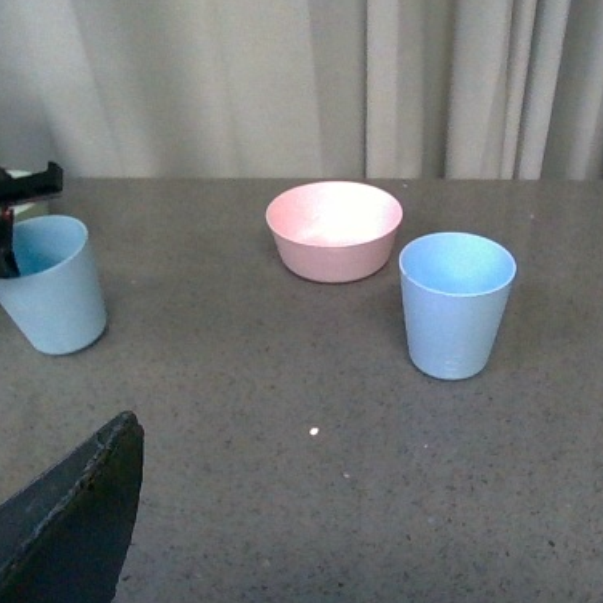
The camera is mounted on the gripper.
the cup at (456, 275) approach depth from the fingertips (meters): 0.328
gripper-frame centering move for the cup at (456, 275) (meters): 0.066 to the right, then 0.157 down
